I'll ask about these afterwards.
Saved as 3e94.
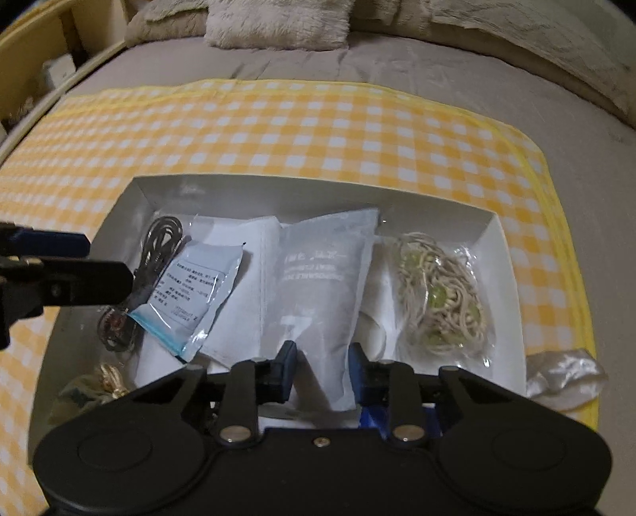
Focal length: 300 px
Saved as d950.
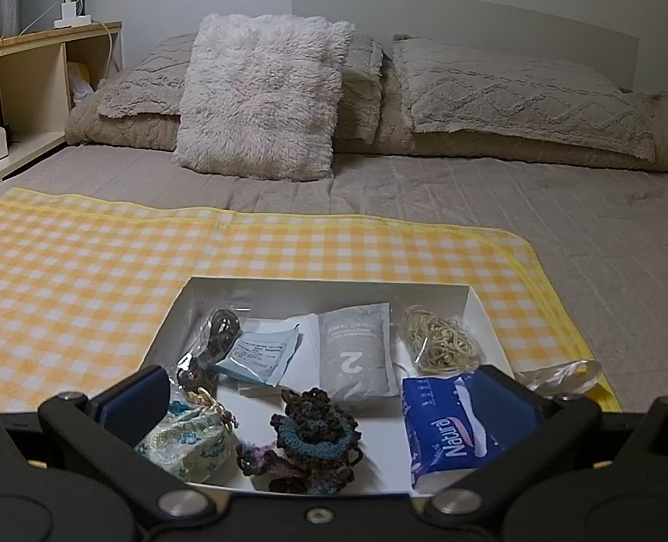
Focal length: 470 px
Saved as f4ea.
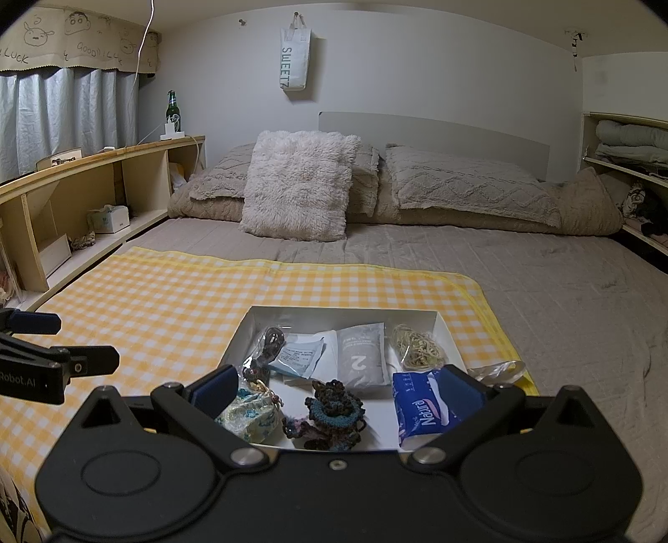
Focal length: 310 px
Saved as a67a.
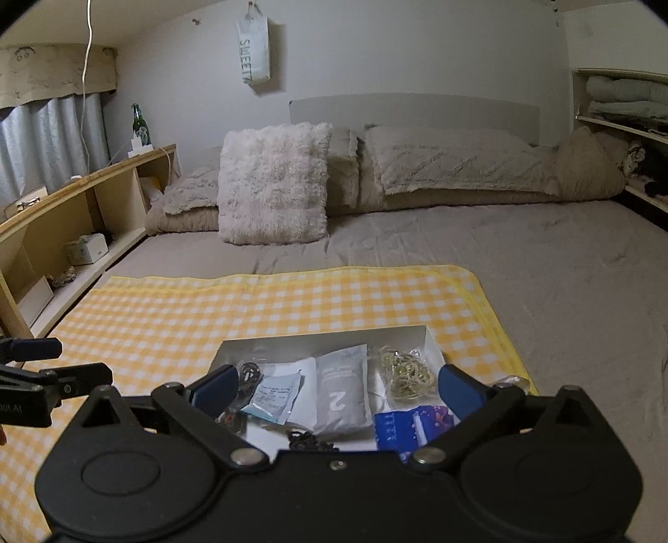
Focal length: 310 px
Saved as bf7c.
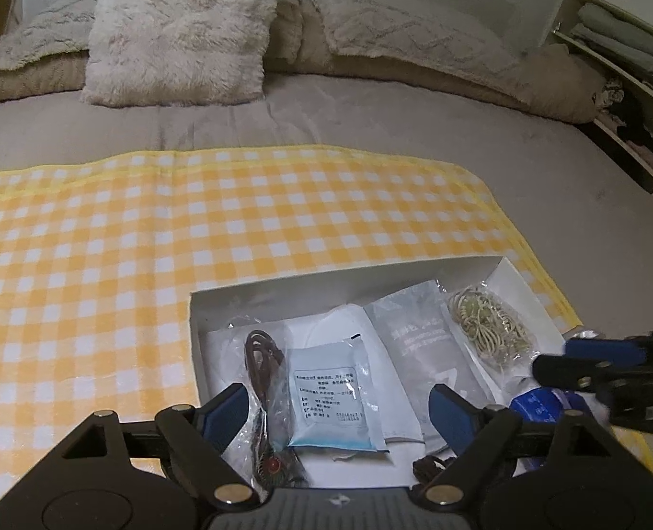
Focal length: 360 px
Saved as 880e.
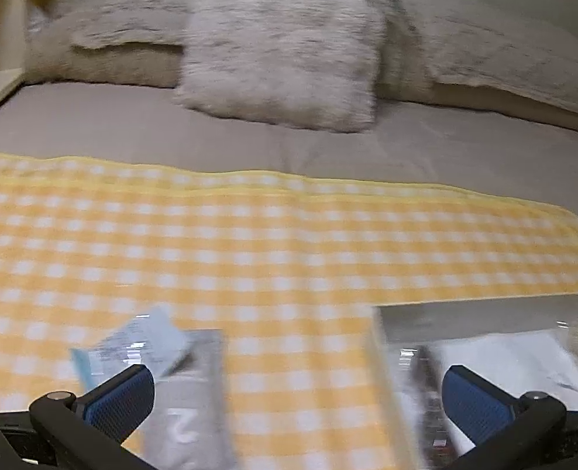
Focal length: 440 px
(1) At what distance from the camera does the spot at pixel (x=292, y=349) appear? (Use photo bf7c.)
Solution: I'd estimate 28.0 centimetres.
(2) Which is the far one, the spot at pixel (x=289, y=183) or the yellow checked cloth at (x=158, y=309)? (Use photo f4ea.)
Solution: The spot at pixel (x=289, y=183), I'd say.
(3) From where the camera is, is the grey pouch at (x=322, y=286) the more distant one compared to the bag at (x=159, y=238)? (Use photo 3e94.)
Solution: No.
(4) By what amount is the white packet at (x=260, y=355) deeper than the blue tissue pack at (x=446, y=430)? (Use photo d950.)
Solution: by 14.5 centimetres
